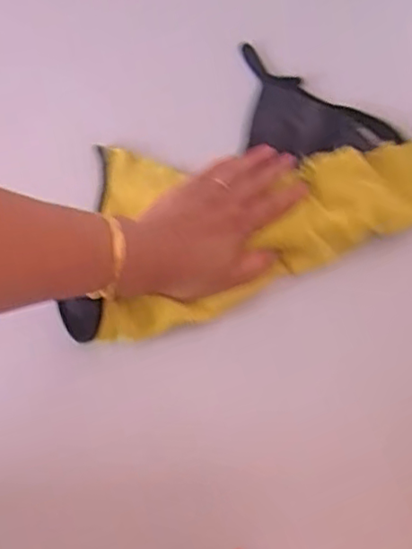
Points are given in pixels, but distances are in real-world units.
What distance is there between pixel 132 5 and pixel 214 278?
1.156ft

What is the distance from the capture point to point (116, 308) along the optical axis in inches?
18.08

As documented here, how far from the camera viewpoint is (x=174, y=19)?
0.682 metres

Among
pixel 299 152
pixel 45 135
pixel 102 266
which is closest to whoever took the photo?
pixel 102 266

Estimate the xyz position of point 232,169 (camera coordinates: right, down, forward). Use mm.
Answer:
(21, -86, 500)

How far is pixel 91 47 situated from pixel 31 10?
8.4cm

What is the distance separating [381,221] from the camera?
494 mm

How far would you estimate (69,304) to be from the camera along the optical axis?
475mm

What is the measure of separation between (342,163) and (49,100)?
42.3 centimetres

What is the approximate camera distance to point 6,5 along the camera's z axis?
24.62 inches

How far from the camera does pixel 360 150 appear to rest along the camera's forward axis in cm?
50.5

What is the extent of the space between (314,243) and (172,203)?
0.116 metres

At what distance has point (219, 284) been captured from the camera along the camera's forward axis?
463mm

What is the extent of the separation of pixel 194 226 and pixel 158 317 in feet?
0.242

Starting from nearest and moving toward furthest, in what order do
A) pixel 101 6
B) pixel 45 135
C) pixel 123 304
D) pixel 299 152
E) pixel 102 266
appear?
pixel 102 266 → pixel 123 304 → pixel 299 152 → pixel 101 6 → pixel 45 135

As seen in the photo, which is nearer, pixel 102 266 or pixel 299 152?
pixel 102 266

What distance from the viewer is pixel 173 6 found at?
0.662m

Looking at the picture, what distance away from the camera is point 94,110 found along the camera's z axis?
79.1 cm

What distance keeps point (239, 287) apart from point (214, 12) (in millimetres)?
360

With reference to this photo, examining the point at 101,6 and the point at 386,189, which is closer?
the point at 386,189

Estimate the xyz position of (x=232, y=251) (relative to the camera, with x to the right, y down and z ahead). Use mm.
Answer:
(20, -17, 462)

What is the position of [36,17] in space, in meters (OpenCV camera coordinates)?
(-0.178, -0.270, 0.647)

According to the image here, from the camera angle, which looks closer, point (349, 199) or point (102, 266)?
point (102, 266)
